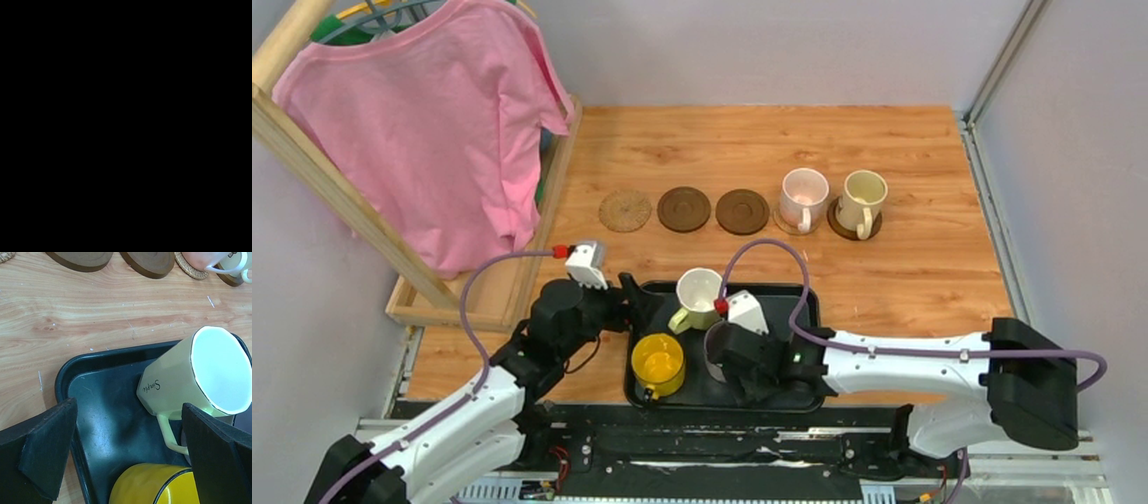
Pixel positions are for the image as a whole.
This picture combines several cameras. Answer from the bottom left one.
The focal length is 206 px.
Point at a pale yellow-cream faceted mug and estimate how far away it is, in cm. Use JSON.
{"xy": [179, 384], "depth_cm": 17.9}
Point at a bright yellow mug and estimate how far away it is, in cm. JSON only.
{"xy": [153, 485], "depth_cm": 16.6}
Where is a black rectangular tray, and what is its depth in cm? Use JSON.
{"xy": [64, 378], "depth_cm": 20.8}
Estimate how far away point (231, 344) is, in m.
0.199
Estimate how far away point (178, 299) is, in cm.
35.2
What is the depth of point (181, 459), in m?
0.270
